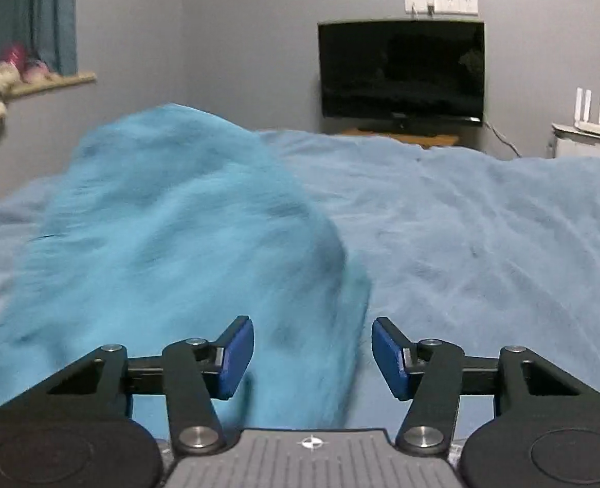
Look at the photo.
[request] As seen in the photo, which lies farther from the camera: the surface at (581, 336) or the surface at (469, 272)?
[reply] The surface at (469, 272)
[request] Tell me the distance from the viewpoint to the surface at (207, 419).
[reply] 0.07 metres
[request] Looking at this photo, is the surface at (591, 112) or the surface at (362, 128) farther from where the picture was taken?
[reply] The surface at (362, 128)
